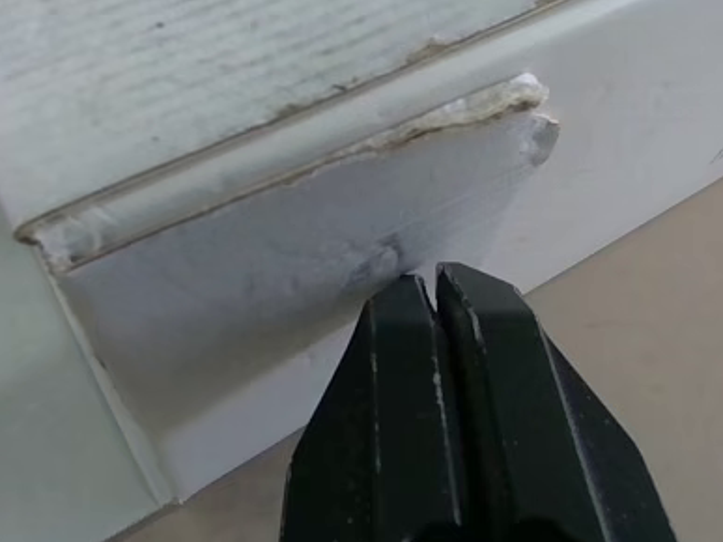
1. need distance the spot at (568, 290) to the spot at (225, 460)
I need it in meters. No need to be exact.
0.08
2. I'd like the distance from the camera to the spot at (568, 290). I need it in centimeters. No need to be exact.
15
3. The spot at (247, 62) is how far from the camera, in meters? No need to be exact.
0.07
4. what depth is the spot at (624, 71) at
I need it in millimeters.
90
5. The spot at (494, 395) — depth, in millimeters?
69
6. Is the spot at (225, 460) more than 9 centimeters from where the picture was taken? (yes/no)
yes
